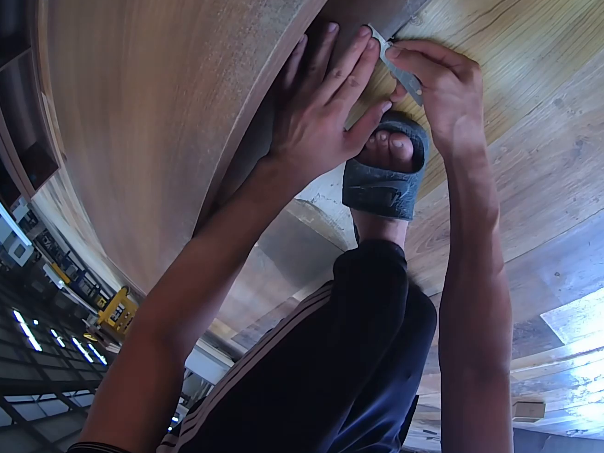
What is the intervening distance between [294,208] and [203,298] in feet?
1.014

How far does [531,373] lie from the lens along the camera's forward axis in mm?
614

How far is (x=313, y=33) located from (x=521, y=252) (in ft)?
1.509

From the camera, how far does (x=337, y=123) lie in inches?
11.21

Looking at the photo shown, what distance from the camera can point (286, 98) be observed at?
11.80 inches

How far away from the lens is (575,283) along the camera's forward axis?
342 mm

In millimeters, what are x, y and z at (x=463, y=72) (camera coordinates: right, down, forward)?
(146, -147, 206)

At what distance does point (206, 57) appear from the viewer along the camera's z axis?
0.477ft

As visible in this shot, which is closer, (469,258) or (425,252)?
(469,258)

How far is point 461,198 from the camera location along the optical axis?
0.818ft

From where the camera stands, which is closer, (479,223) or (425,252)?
(479,223)

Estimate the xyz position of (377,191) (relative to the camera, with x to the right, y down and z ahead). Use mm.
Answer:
(100, -47, 366)

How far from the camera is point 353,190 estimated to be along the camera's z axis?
401 millimetres

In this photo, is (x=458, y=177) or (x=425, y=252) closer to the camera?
(x=458, y=177)

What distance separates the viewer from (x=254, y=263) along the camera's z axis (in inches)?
32.62

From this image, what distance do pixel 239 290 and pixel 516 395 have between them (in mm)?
1256

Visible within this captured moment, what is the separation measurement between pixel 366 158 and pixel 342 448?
0.458 m

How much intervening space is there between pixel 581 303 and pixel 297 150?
633 millimetres

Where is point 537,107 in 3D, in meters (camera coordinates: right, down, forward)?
(0.275, -0.147, 0.229)

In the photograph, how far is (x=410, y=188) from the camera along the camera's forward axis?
353 millimetres

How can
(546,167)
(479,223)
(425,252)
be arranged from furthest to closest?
(425,252), (546,167), (479,223)

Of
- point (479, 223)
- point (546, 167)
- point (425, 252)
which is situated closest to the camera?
point (479, 223)

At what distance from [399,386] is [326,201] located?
36.5 cm
